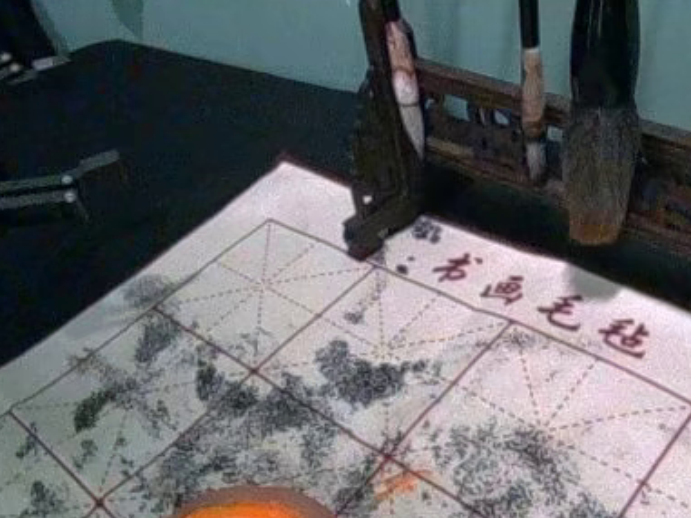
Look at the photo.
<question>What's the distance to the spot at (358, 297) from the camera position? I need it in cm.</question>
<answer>40.8 cm</answer>
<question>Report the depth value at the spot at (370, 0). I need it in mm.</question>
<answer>368 mm</answer>
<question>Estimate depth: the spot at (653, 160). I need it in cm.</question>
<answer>29.1 cm</answer>
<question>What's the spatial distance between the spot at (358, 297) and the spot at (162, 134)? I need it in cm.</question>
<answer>29.8 cm</answer>
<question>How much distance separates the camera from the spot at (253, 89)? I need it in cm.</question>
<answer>65.4 cm</answer>
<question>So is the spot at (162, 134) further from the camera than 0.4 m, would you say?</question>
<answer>yes</answer>
